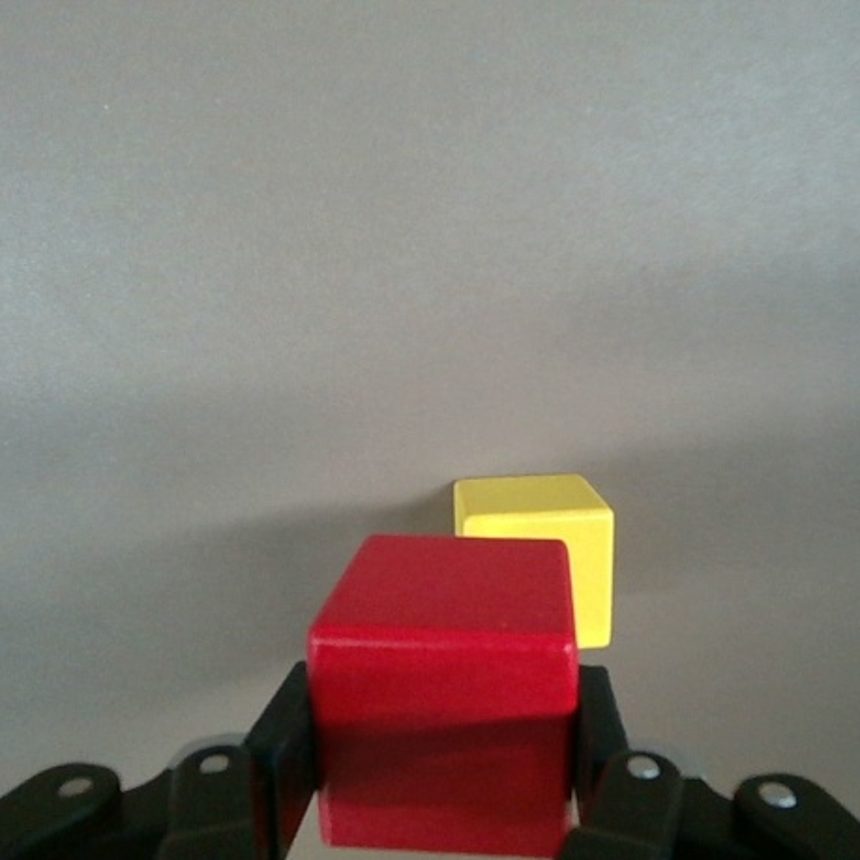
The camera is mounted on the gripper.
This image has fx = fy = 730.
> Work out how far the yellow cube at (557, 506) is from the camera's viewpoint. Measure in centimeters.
About 25.0cm.
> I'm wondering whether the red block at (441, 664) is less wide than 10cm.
Yep.
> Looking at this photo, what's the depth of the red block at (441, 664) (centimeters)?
About 13.3cm.
